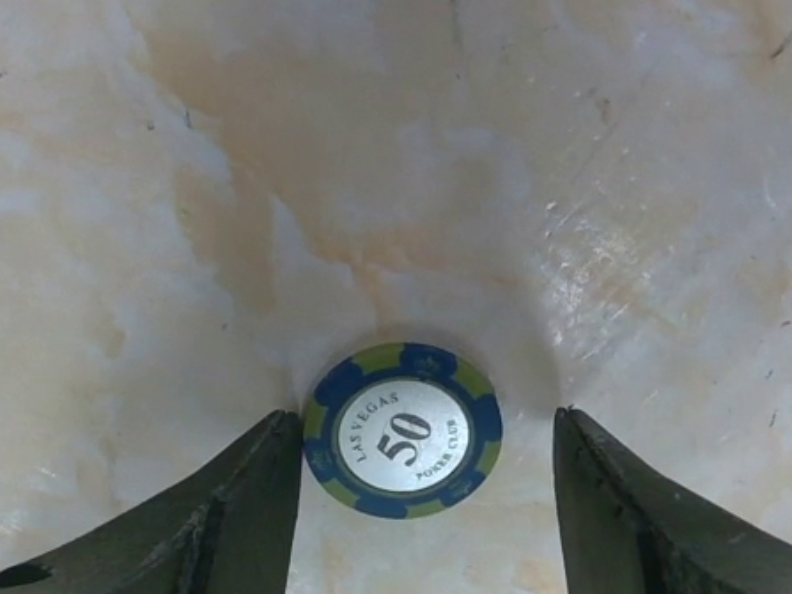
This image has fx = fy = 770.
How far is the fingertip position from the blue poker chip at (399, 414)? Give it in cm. 0.6 cm.
